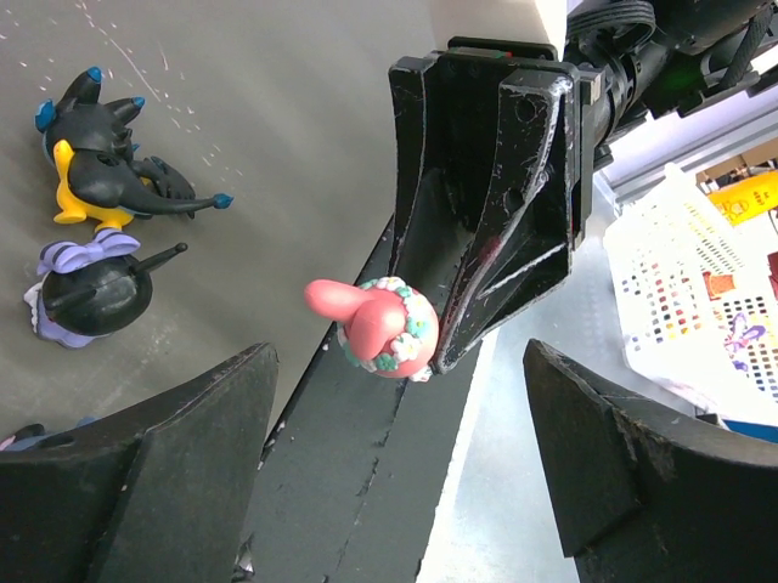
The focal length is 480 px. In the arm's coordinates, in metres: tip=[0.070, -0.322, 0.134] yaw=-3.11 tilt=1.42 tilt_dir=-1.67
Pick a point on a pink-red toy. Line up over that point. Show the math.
Pink-red toy: at (387, 322)
Where the gripper would land: (237, 421)
Gap right in the image ≈ 0.011 m
Gap up in the image ≈ 0.021 m
Image right, in the arm's axes = (cos(yaw), sin(yaw)) = (cos(-3.11), sin(-3.11)) = (-1.000, -0.032)
Image up, in the arm's axes = (-sin(yaw), cos(yaw)) = (0.032, -1.000)
Move = gap right × image right + gap up × image up = 0.011 × (-1.000, -0.032) + 0.021 × (0.032, -1.000) = (-0.010, -0.021) m
Target = tip + move = (0.070, -0.322) + (-0.010, -0.021) = (0.060, -0.343) m
Length of the move = √((-0.010)² + (-0.021)²) = 0.023 m
Lined up already (within 0.02 m)? 0.023 ≥ 0.02, so no
